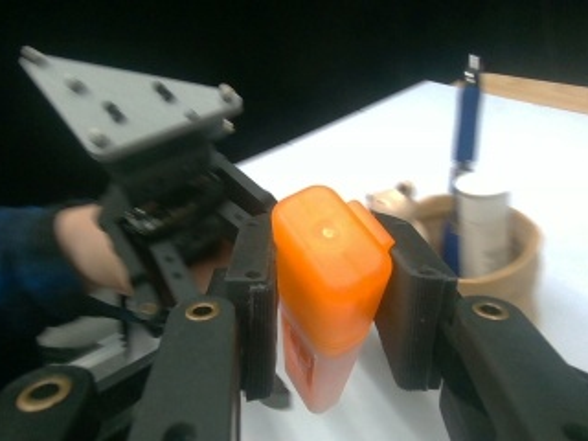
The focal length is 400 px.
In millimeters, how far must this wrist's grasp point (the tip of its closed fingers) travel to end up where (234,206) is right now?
100

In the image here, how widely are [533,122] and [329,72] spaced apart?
28.48 inches

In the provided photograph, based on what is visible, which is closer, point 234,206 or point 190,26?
point 234,206

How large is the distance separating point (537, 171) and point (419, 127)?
0.169 meters

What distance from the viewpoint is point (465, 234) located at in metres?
0.215

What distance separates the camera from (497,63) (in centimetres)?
135.5

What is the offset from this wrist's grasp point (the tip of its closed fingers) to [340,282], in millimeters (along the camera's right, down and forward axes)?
(4, 4, -34)

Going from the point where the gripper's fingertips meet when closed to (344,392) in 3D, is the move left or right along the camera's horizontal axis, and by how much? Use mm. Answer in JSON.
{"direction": "right", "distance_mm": 25}

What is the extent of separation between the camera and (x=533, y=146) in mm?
402

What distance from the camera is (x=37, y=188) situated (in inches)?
29.13

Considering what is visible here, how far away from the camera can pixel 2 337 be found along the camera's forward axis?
28.5 centimetres

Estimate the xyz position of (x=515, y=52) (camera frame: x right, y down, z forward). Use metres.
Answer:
(0.726, -0.552, 1.326)

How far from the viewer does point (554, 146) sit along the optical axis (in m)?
0.392

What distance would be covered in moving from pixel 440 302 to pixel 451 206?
184mm

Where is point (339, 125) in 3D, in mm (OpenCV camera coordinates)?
(64, -136, 577)

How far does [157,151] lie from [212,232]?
0.159ft

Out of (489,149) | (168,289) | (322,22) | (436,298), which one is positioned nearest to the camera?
(436,298)

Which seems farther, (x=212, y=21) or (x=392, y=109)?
(x=212, y=21)

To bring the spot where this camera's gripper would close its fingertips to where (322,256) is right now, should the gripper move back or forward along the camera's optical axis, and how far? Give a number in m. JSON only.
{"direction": "back", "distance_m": 0.031}

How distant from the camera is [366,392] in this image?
0.235 meters

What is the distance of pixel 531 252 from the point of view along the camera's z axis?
186 mm

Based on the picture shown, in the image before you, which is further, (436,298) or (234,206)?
(234,206)

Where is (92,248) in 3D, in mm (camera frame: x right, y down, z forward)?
(-137, 19, 266)

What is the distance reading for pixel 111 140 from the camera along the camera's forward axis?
15.5 cm

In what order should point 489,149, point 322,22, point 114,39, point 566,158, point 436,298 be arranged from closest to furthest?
point 436,298 < point 566,158 < point 489,149 < point 114,39 < point 322,22

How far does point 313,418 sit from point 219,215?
130mm

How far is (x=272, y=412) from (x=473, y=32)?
145.6cm
